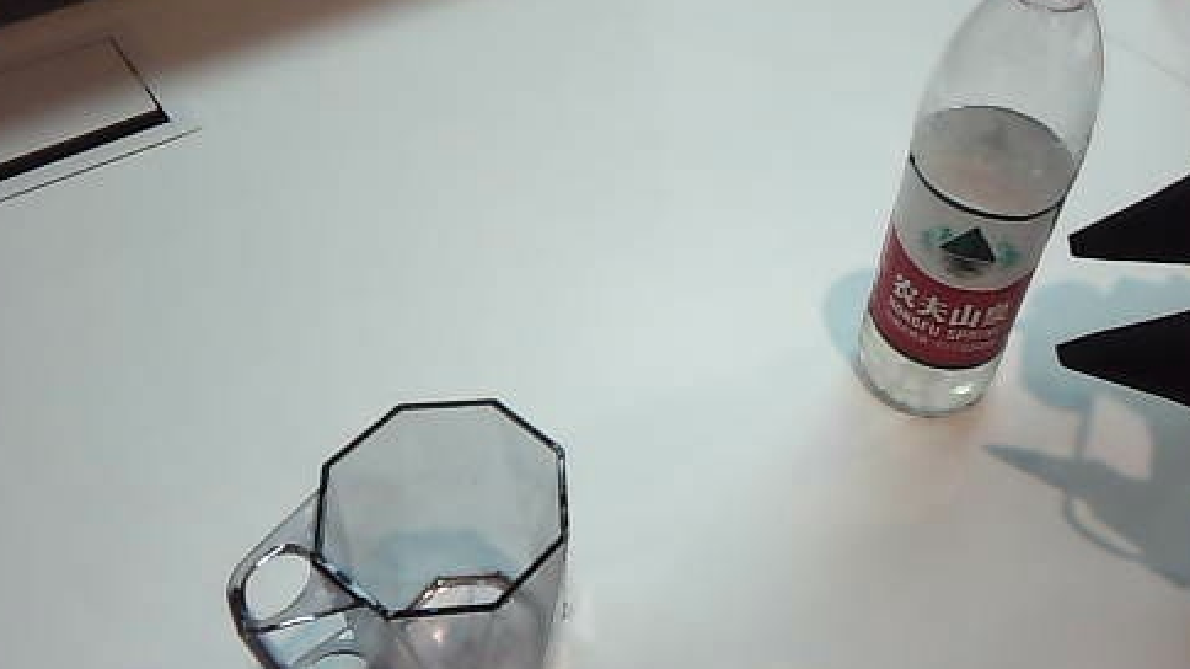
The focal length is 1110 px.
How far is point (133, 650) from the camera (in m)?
0.42
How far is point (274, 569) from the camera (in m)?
0.44
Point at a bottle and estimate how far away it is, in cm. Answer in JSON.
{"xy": [1004, 126], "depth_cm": 39.5}
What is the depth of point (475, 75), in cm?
66.5
